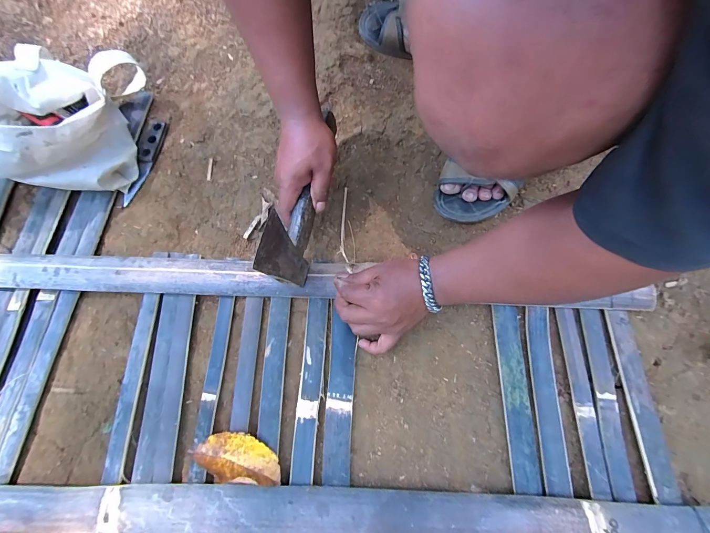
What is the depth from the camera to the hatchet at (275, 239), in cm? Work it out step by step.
Opposite edges: (326, 110), (278, 280)
True size across the line of sight ≈ 22.3 cm
Apparent size = √((326 − 278)² + (280 − 110)²) = 177 px
Focal length ≈ 320 px
Depth = focal length × true size / apparent size = 320 × 22.3 / 177 = 40.3 cm
